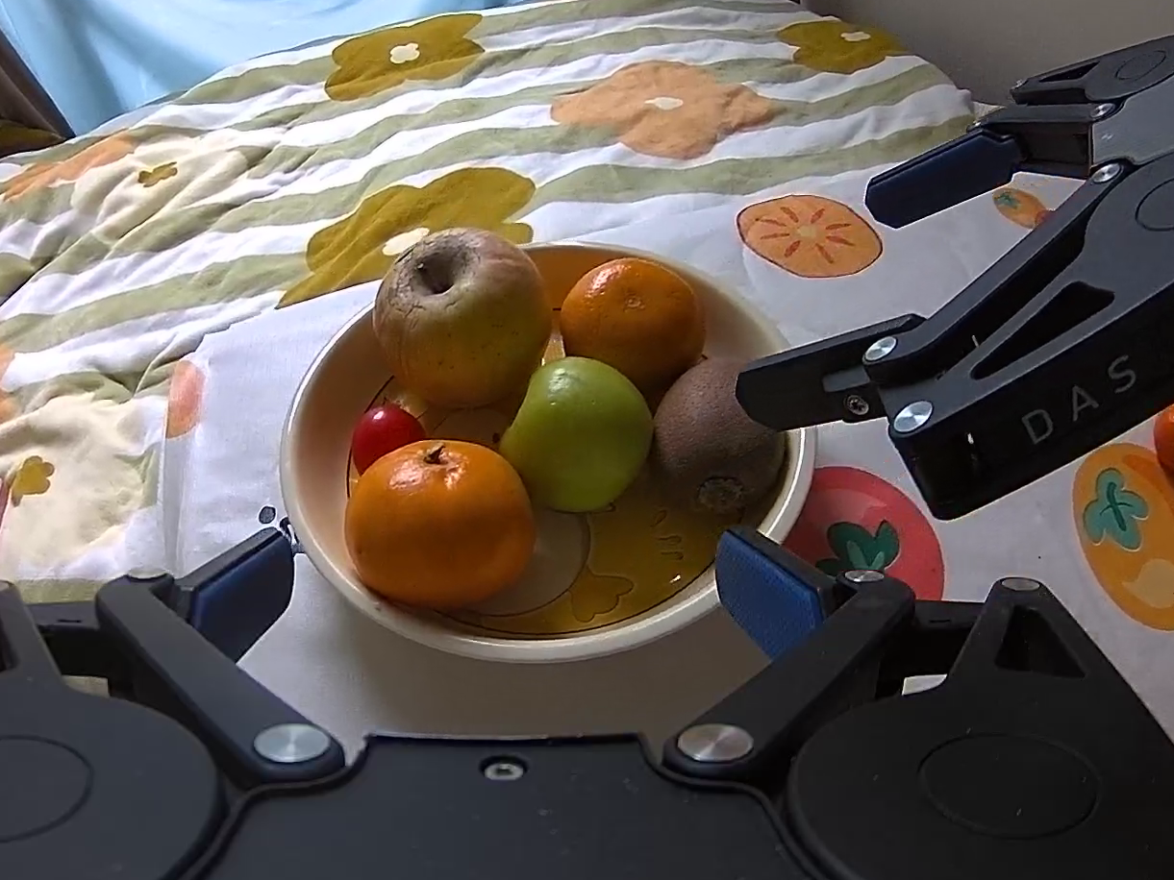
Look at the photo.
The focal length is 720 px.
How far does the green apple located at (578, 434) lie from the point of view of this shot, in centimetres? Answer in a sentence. The green apple located at (578, 434) appears at a camera distance of 23.4 centimetres.
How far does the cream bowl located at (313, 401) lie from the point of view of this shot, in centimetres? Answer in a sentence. The cream bowl located at (313, 401) appears at a camera distance of 28.2 centimetres.
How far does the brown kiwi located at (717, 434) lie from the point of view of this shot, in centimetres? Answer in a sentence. The brown kiwi located at (717, 434) appears at a camera distance of 23.4 centimetres.
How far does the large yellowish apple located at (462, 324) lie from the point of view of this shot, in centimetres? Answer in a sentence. The large yellowish apple located at (462, 324) appears at a camera distance of 26.2 centimetres.
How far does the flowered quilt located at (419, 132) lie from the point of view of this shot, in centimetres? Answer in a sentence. The flowered quilt located at (419, 132) appears at a camera distance of 89.3 centimetres.
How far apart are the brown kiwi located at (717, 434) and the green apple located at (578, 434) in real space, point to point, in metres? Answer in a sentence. From the brown kiwi located at (717, 434) to the green apple located at (578, 434) it is 0.047 metres.
